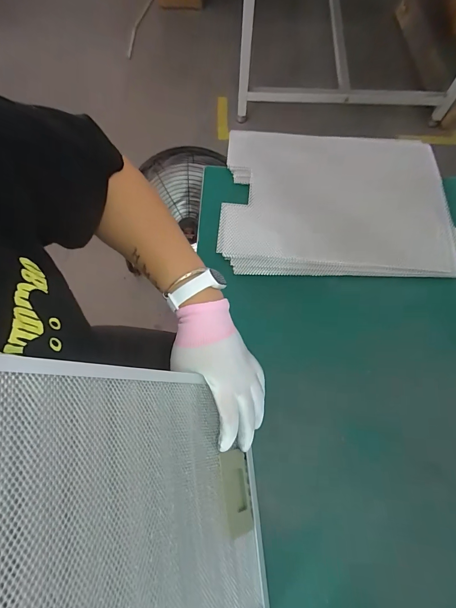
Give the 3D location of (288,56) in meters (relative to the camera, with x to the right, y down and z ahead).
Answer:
(0.302, -1.225, 1.713)

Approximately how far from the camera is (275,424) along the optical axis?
1.389 feet

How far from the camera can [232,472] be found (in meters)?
0.354

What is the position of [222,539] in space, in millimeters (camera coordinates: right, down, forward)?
(-5, 238, 313)

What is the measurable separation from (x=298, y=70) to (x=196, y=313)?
1.823 metres

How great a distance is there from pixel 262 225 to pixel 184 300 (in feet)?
0.665

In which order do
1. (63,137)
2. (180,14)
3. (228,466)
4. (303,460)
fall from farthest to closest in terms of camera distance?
1. (180,14)
2. (303,460)
3. (228,466)
4. (63,137)

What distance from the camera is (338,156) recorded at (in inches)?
20.84

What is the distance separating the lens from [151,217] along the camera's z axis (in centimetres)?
36.6

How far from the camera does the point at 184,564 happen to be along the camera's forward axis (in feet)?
0.875

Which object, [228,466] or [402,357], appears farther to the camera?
[402,357]

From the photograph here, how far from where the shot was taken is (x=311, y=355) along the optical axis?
44.2cm

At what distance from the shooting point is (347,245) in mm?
481

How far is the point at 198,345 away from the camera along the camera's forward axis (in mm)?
351

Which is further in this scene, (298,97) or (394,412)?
(298,97)

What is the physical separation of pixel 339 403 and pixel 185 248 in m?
0.283

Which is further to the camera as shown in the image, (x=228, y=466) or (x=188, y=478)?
(x=228, y=466)

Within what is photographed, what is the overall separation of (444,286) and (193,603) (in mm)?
489

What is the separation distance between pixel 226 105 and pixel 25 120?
160.4 cm

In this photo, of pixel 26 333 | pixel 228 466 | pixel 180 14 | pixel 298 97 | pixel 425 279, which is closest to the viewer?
pixel 26 333

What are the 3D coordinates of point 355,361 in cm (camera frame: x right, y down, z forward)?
(17.3, 7.8, 43.7)

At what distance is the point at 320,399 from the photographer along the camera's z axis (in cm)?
43.1

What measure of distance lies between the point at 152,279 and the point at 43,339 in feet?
0.506
